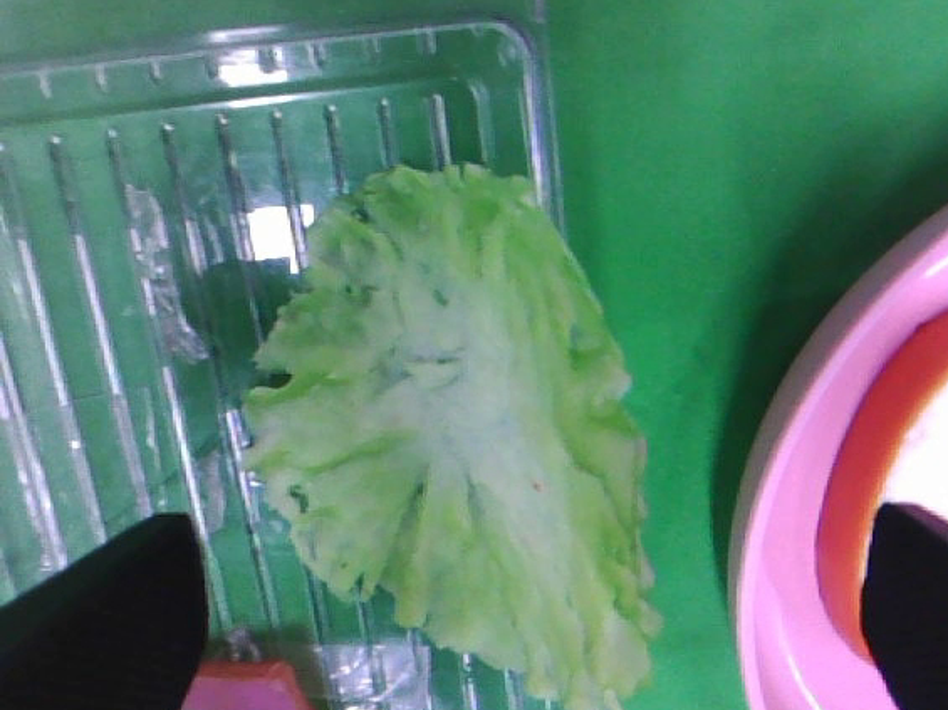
Estimate the straight-line distance from the gripper tips to the lettuce. Tell me briefly.
The distance from the fingertips to the lettuce is 62 mm.
